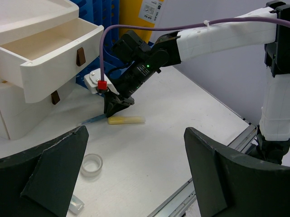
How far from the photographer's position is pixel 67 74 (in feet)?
1.179

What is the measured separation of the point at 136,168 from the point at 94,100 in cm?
26.4

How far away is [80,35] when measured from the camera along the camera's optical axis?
0.473m

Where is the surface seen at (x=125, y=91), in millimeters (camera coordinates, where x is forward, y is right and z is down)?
(456, -42, -47)

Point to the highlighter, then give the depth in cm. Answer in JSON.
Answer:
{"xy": [126, 120], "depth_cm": 54.1}

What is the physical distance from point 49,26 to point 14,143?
272mm

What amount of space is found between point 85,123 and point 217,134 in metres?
0.450

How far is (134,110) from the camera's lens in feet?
1.966

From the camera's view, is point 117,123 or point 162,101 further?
point 162,101

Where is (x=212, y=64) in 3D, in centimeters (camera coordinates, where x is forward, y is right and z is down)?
(85.6, 34.2, -22.2)

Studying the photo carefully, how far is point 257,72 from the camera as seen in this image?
2.392 ft

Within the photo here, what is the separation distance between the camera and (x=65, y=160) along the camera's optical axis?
109 millimetres

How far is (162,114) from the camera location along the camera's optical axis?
62.4cm

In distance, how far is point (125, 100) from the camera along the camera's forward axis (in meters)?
0.459

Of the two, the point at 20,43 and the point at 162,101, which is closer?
the point at 20,43

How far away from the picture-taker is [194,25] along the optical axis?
0.385 metres

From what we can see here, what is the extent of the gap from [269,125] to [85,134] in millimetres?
472

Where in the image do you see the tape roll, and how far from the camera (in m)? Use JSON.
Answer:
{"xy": [91, 164], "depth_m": 0.418}

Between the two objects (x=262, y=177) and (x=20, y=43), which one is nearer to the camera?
(x=262, y=177)
